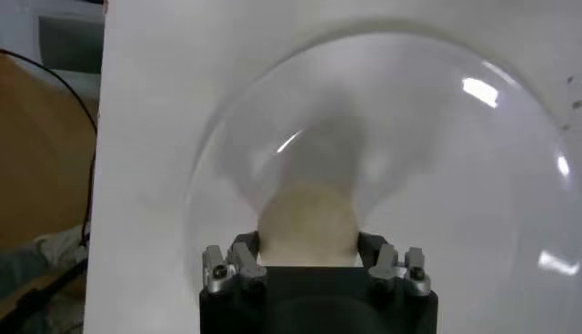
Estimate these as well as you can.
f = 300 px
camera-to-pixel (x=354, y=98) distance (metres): 0.243
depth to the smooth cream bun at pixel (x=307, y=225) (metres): 0.224
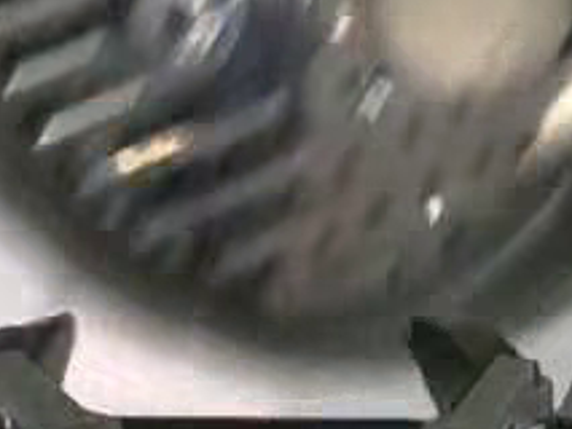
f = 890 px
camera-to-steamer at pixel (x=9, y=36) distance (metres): 0.323
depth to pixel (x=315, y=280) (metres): 0.347
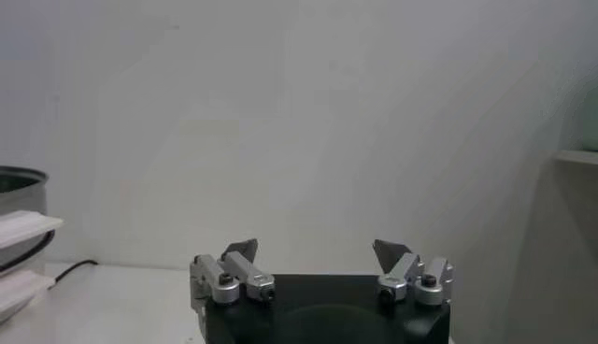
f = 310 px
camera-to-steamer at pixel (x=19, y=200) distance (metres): 0.302
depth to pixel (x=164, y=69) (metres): 0.564
